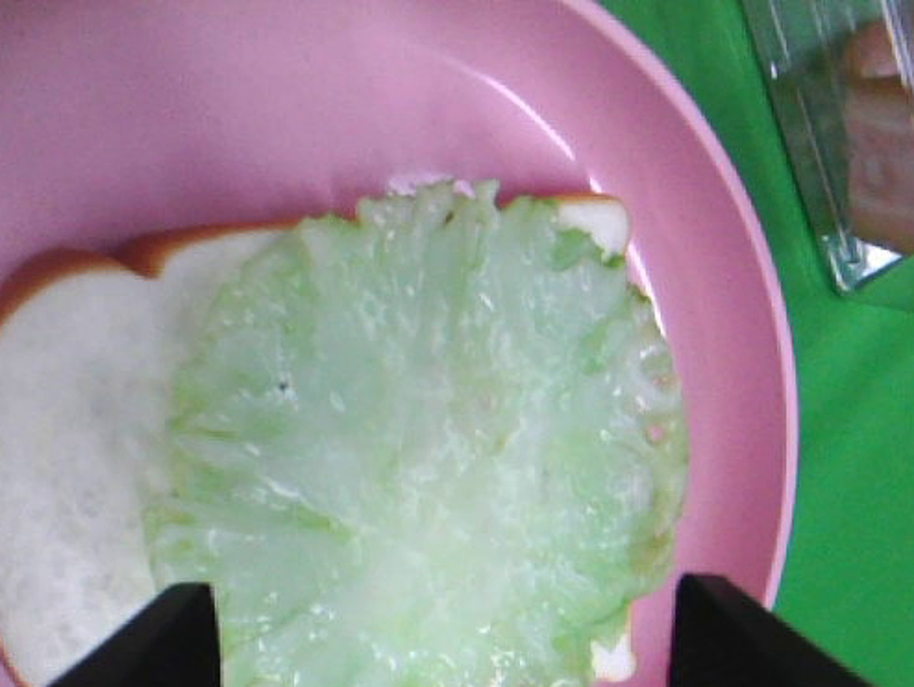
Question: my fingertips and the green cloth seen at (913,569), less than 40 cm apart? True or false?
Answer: True.

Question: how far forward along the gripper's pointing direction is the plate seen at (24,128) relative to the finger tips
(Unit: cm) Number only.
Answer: 5.7

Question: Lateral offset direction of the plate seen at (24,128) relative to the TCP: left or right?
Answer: left

